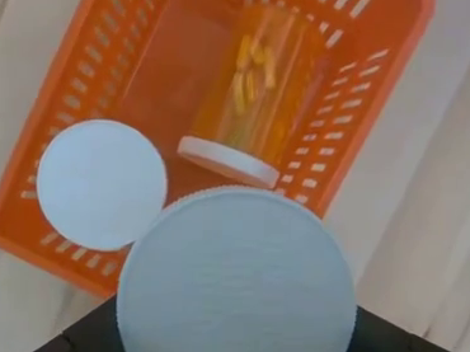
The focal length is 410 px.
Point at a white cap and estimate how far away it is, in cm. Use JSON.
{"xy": [100, 168], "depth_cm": 14.2}
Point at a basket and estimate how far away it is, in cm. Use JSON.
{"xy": [135, 65], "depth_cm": 20.0}
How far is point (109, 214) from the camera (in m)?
0.143
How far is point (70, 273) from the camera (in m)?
0.156
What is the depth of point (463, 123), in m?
0.201
